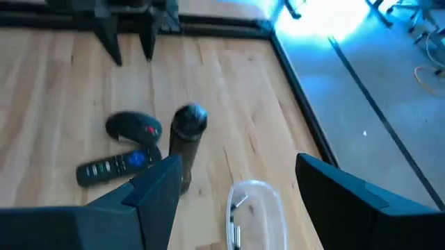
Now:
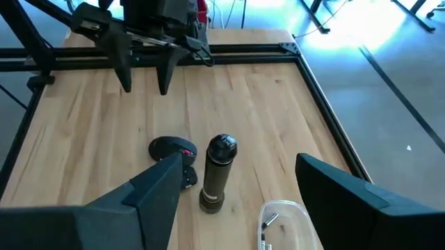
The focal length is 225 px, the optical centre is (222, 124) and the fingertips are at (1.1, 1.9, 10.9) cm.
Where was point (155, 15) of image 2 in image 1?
out of view
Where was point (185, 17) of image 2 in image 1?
out of view
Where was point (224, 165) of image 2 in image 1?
[191, 141]
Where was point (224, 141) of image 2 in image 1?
[192, 113]
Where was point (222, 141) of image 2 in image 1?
[190, 112]
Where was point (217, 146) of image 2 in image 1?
[183, 117]
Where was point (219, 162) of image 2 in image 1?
[186, 137]
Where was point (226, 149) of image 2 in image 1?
[194, 121]
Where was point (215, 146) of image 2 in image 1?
[181, 118]
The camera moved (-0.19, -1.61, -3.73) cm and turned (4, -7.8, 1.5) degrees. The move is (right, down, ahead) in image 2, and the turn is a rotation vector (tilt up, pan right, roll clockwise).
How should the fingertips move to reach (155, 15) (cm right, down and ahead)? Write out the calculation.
In image 1: out of view, so can't triangulate
Depth: about 29.1 cm
Right of the camera: about -8.8 cm
Down from the camera: about -14.3 cm
Offset = (right, down, depth) - fingertips = (-8.8, -14.3, 29.1) - (1.1, 1.9, 10.9) = (-9.9, -16.2, 18.2) cm
If I closed now, would that point be between the fingertips? no
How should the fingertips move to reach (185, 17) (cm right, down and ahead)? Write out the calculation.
In image 1: out of view, so can't triangulate
Depth: about 30.2 cm
Right of the camera: about -4.9 cm
Down from the camera: about -14.6 cm
Offset = (right, down, depth) - fingertips = (-4.9, -14.6, 30.2) - (1.1, 1.9, 10.9) = (-6.0, -16.5, 19.3) cm
If I closed now, would that point be between the fingertips? no
